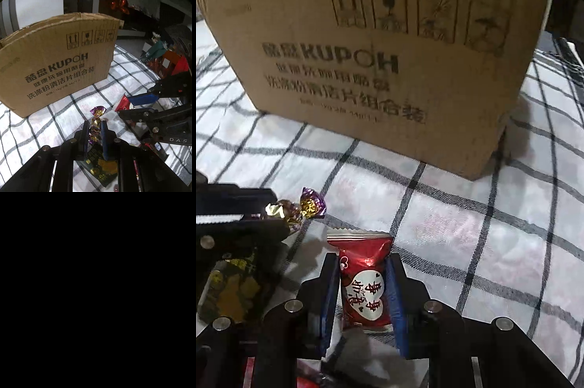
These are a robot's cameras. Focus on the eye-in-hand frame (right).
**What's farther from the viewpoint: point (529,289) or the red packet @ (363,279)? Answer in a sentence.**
Looking at point (529,289) and the red packet @ (363,279), the one further back is point (529,289).

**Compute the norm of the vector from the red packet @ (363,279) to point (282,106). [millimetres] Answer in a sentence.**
The Euclidean distance from the red packet @ (363,279) to point (282,106) measures 175 millimetres.

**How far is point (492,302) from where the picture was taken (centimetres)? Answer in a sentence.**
In this image, the depth of point (492,302) is roughly 14.0 centimetres.

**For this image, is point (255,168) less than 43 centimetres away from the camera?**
yes

